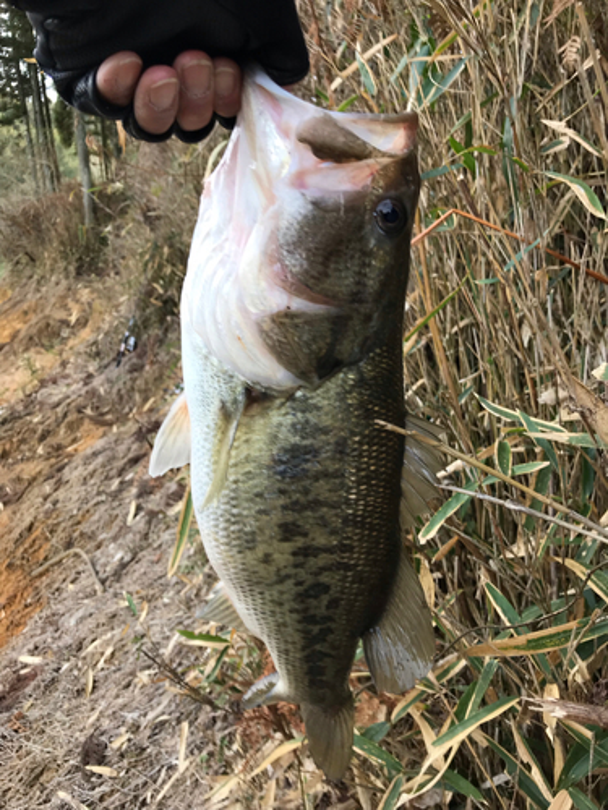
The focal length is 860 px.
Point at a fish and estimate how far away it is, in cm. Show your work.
Pixel: (305, 402)
Edges: (286, 91), (329, 776)
Size in pixels = √((329 − 286)² + (776 − 91)²) = 686 px
Real size ≈ 37.0 cm
Depth = focal length × real size / size in pixels = 860 × 37.0 / 686 = 46.4 cm
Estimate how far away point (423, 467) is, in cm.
48.9
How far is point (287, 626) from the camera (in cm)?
49.2
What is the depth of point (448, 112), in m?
0.637
